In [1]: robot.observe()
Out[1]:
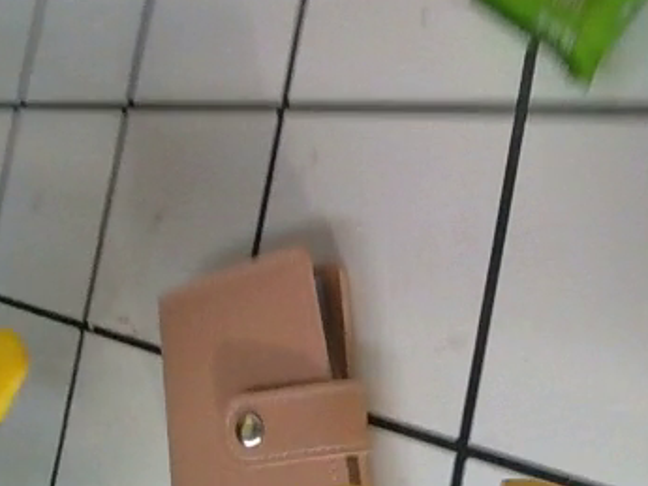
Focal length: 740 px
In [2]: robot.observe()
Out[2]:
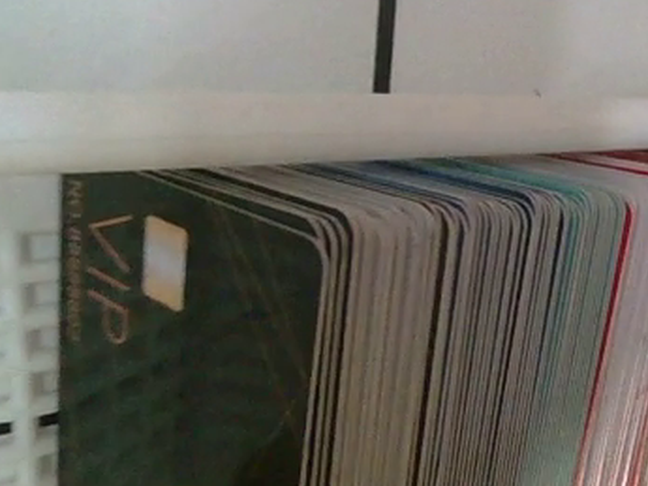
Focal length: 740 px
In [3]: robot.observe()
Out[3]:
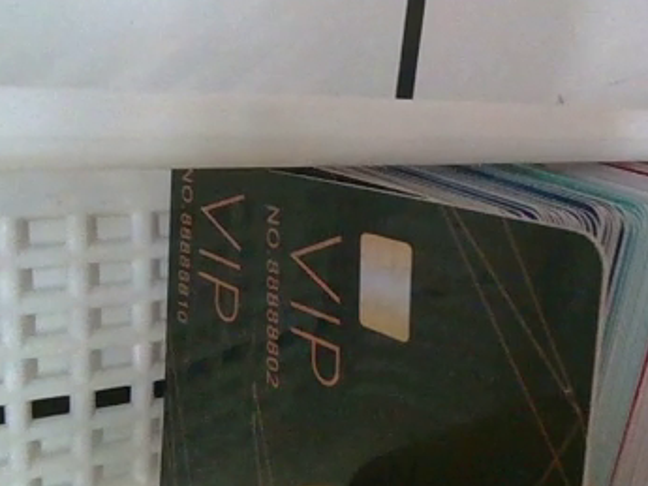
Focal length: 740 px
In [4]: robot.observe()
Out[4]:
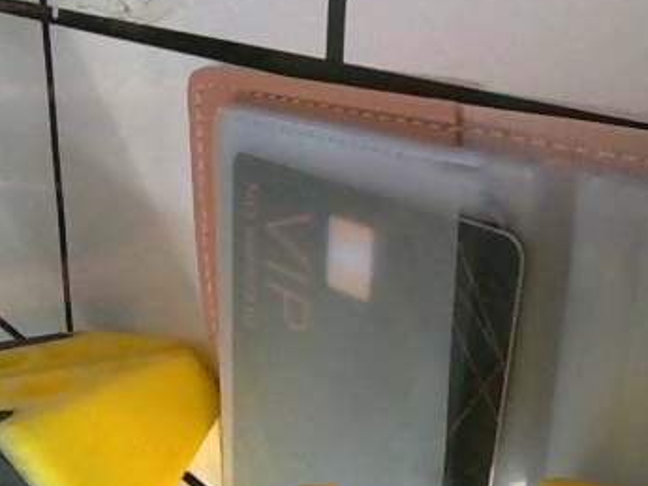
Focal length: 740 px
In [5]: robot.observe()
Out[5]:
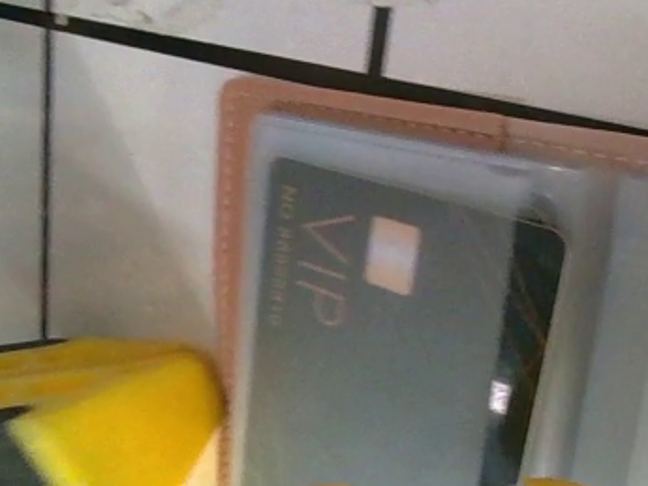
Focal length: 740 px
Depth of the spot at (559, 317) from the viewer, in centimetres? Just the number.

9.6

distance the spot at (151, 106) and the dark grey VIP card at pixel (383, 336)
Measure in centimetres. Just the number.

7.9

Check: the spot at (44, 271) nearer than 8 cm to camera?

No

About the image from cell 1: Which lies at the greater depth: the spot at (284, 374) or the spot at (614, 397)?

spot at (284, 374)

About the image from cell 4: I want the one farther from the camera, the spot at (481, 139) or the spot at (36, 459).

spot at (36, 459)

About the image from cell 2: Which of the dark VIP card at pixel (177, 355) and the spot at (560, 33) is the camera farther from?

spot at (560, 33)

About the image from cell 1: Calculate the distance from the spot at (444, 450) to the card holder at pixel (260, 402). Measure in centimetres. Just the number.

5.6

